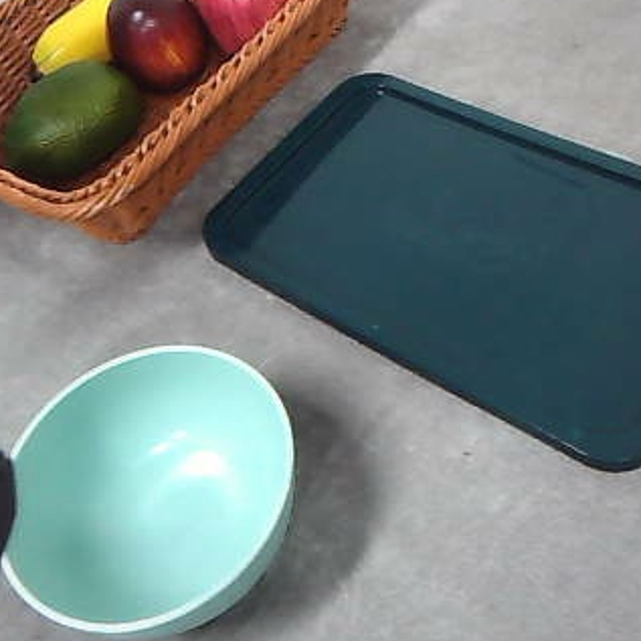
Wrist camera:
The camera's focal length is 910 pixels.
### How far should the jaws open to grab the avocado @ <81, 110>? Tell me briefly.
2 inches

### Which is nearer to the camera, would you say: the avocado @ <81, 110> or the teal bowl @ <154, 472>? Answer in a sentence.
The closer one is the teal bowl.

